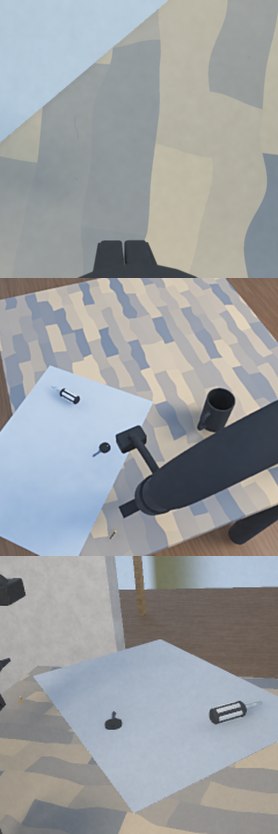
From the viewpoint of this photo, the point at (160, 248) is 20.1 centimetres away.
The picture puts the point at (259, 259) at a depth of 20.7 centimetres.
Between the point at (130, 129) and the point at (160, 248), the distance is 7.6 centimetres.
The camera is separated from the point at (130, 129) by 19.8 centimetres.
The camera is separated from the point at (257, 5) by 20.4 centimetres.
